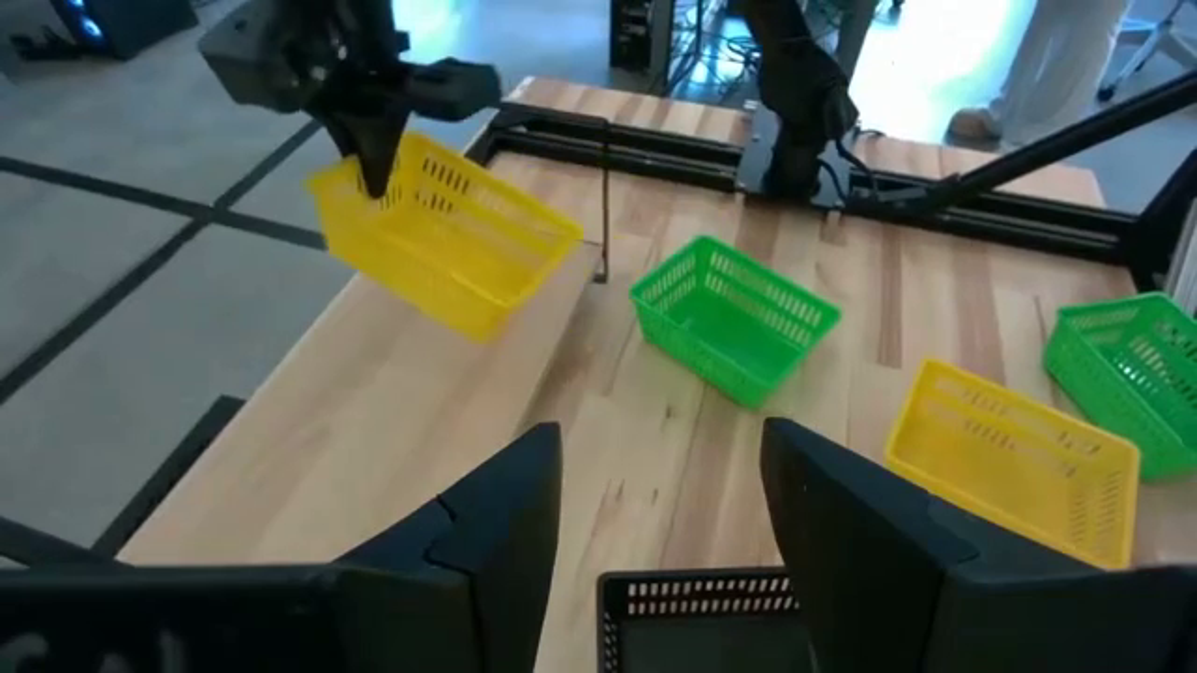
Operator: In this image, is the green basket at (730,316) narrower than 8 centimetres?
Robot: no
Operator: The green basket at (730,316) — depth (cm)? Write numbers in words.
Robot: fifty-eight centimetres
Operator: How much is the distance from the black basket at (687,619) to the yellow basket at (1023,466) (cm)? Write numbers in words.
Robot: thirty centimetres
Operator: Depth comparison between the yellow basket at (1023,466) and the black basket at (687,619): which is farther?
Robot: the yellow basket
